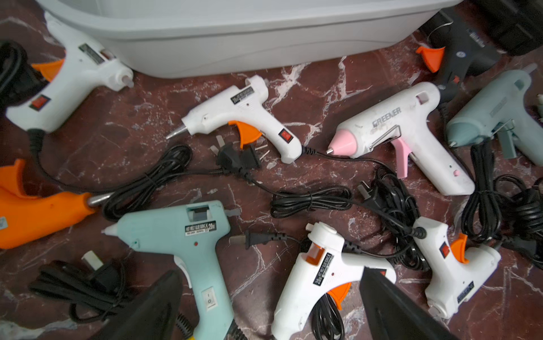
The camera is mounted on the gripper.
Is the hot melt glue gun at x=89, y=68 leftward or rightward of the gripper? Left
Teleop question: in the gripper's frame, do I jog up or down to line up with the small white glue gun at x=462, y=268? Down
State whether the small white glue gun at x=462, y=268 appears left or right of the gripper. Right
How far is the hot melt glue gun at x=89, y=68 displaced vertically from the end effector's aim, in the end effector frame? 8.6 centimetres up
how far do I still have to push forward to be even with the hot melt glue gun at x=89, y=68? 15.7 centimetres
